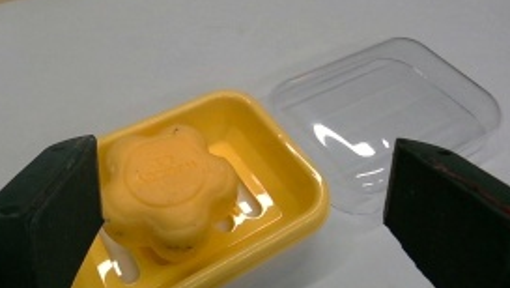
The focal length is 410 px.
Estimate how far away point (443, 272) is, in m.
0.08
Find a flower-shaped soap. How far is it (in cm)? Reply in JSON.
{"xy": [169, 189], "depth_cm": 17.5}
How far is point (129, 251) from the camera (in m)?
0.20
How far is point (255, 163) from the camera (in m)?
0.23
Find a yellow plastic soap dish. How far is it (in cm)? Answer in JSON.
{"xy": [133, 287], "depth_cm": 18.8}
